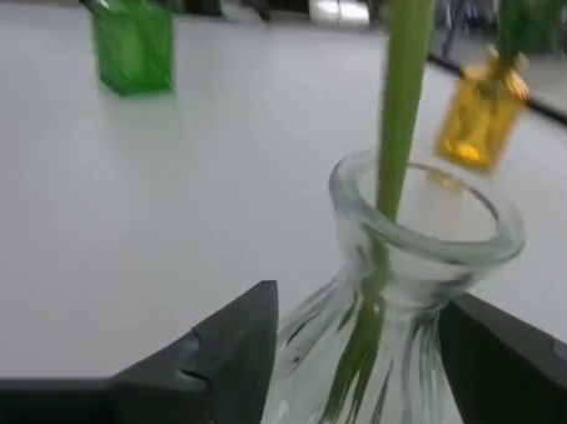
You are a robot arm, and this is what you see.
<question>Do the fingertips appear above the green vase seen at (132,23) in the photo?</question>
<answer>no</answer>
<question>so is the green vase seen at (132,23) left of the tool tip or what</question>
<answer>yes</answer>
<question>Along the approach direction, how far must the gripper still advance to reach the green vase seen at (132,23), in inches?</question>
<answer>10.3 inches</answer>
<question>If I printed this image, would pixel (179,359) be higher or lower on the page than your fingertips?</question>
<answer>lower</answer>
